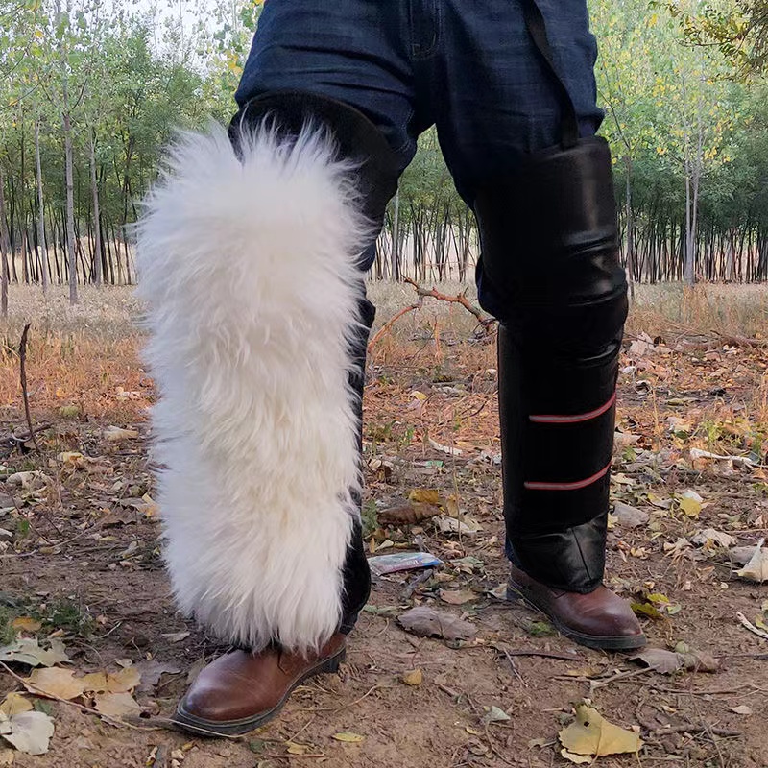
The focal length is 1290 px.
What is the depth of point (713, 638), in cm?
184.7
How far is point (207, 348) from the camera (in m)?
1.439
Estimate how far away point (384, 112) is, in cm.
155.9
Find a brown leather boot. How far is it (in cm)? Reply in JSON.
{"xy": [251, 688], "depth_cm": 153.1}
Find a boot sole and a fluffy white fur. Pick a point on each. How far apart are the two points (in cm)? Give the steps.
Boot sole: at (255, 719), depth ≈ 153.1 cm
Fluffy white fur: at (253, 380), depth ≈ 144.3 cm
Difference in the image plane ≈ 40.3 cm
Depth difference = 153.1 − 144.3 = 8.8 cm
Distance = √(difference in the image plane² + depth difference²) = √(40.3² + 8.8²) = 41.2 cm
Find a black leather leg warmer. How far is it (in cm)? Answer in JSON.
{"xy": [372, 203], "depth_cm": 157.5}
